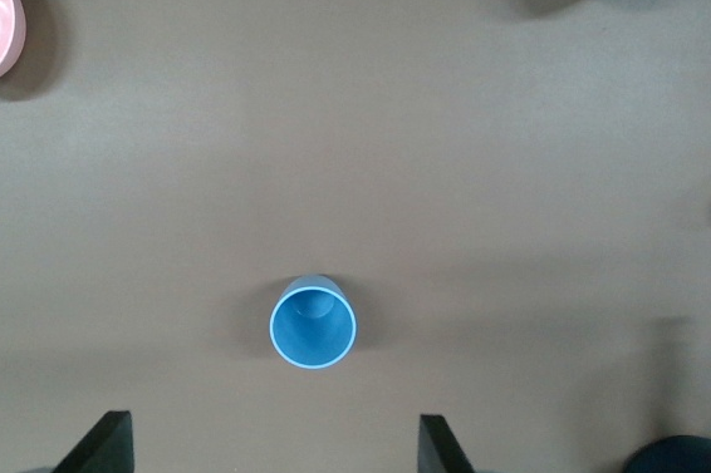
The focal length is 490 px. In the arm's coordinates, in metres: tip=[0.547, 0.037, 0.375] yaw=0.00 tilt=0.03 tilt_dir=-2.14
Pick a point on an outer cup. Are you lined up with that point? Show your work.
Outer cup: at (313, 321)
Going straight down, the gripper lands at: (304, 255)
Offset right in the picture ≈ 0.009 m
Offset up in the picture ≈ -0.072 m
Picture right, in the arm's axes = (cos(yaw), sin(yaw)) = (cos(0.00), sin(0.00)) = (1.000, 0.000)
Picture up, in the arm's axes = (-sin(yaw), cos(yaw)) = (0.000, 1.000)
Move = offset right * picture right + offset up * picture up = 0.009 * (1.000, 0.000) + (-0.072) * (0.000, 1.000) = (0.009, -0.072) m
Goal = tip + move = (0.547, 0.037) + (0.009, -0.072) = (0.556, -0.035) m
Length of the move = sqrt(0.009^2 + (-0.072)^2) = 0.073 m
Lined up (within 0.02 m)? 0.073 >= 0.02, so no
